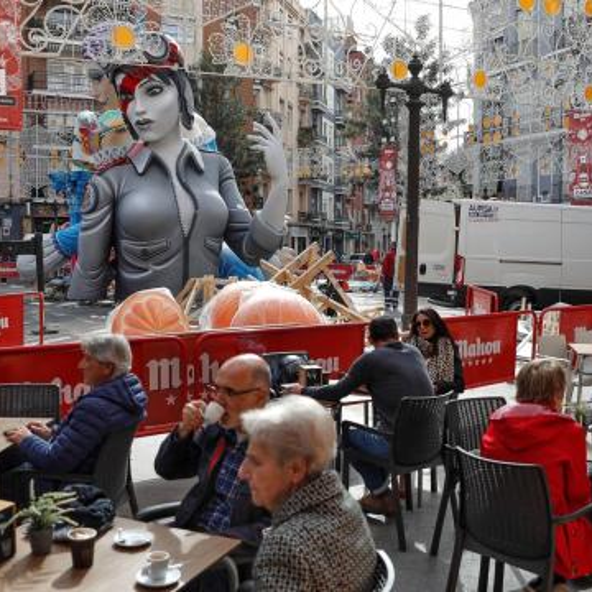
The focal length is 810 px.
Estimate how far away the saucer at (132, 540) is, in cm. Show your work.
Opposite edges: (112, 539), (153, 539)
True size ~ 15.1 cm
Size in the image = 153 - 112 = 41 px
Distance = focal length * true size / size in the image = 810 * 15.1 / 41 = 298.3 cm
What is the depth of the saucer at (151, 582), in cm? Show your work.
Opposite edges: (135, 581), (181, 574)
True size ~ 15.3 cm
Size in the image = sqrt((181 - 135)**2 + (581 - 574)**2) = 47 px
Distance = focal length * true size / size in the image = 810 * 15.3 / 47 = 263.7 cm
